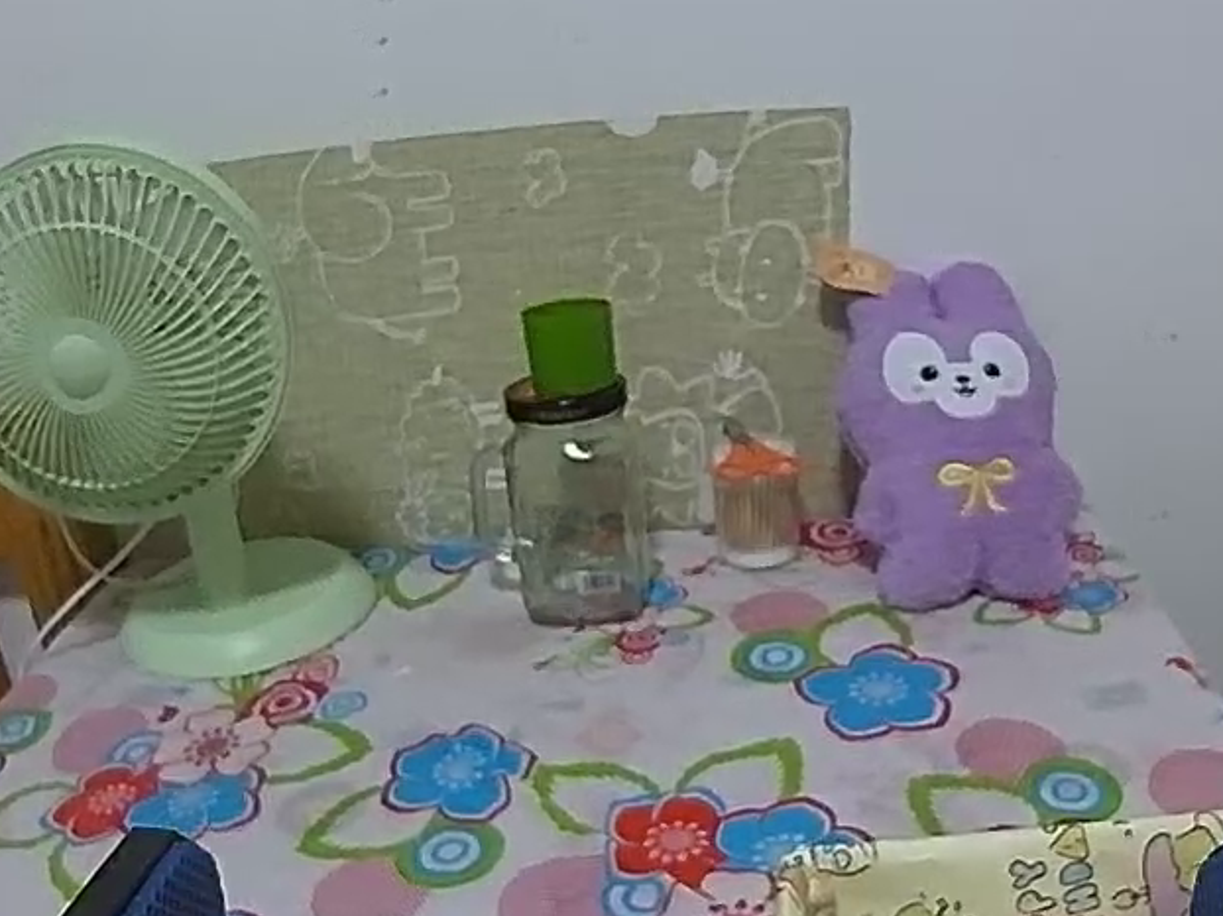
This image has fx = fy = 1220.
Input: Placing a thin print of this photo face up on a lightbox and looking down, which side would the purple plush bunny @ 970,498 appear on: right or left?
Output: Right
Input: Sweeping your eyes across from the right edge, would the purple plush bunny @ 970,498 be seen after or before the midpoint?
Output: Before
